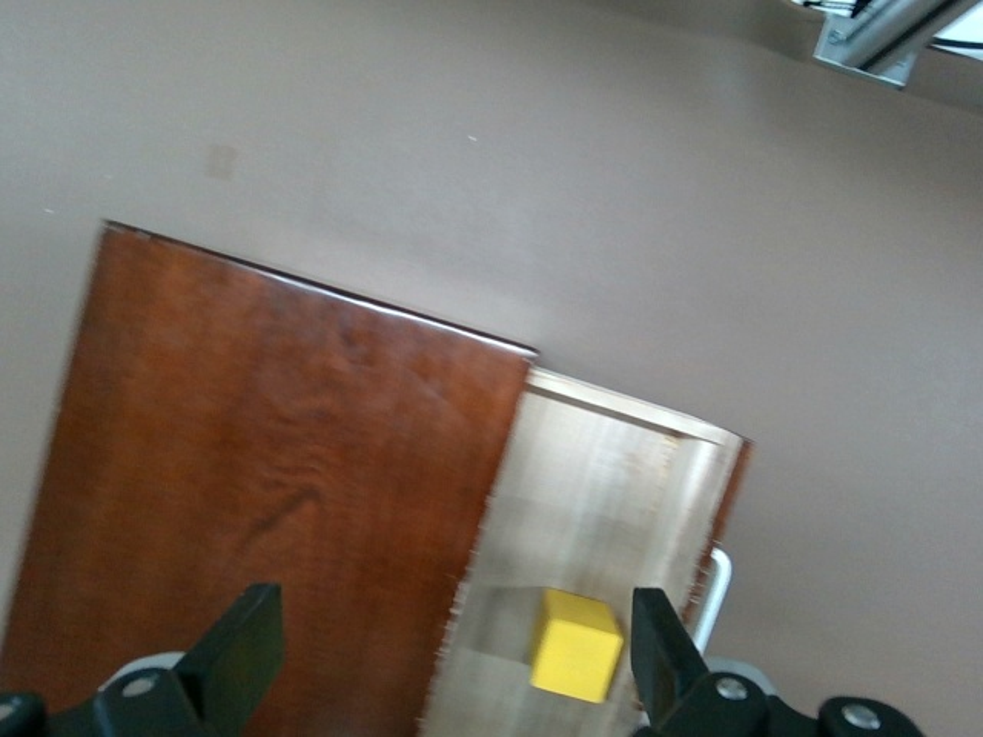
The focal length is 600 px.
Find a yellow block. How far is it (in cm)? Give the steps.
Position in the image: (578, 641)
Endpoints: (563, 695), (588, 600)
Span in pixels = sqrt((588 - 563)^2 + (695 - 600)^2) = 98 px
Physical span: about 6.3 cm
Depth = focal length * physical span / span in pixels = 600 * 6.3 / 98 = 38.6 cm
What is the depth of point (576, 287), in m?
0.534
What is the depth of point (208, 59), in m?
0.528
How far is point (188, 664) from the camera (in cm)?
11.5
